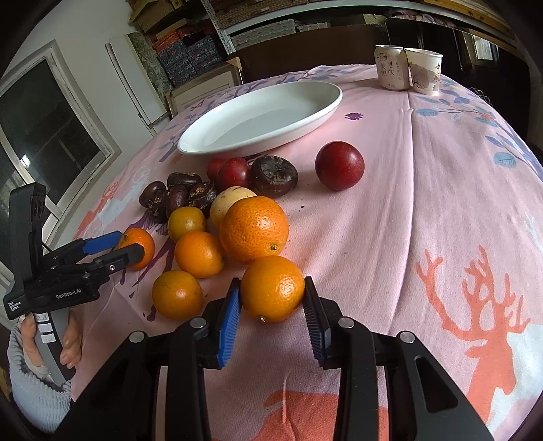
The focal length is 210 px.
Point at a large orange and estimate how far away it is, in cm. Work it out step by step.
Location: (255, 224)
Edges: (220, 238), (286, 218)
Size in the image = √((286 - 220)² + (238 - 218)²) = 69 px
Physical size ≈ 4.4 cm
Distance from the camera = focal length · physical size / size in the image = 210 · 4.4 / 69 = 13.4 cm
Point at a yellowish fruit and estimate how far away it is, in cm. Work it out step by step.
Location: (230, 195)
Edges: (210, 218), (245, 187)
Size in the image = √((245 - 210)² + (218 - 187)²) = 47 px
Physical size ≈ 3.7 cm
Distance from the camera = focal length · physical size / size in the image = 210 · 3.7 / 47 = 16.5 cm
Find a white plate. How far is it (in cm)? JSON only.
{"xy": [266, 118], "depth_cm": 30.0}
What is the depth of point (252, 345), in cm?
11.3
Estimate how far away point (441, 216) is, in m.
0.118
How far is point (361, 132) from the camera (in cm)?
21.2
